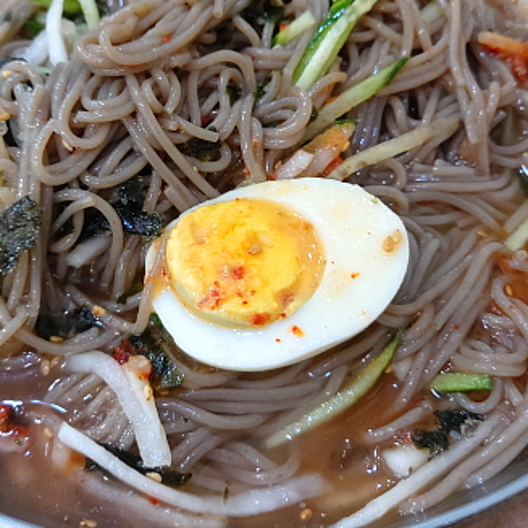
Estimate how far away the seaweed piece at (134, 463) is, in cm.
14.3
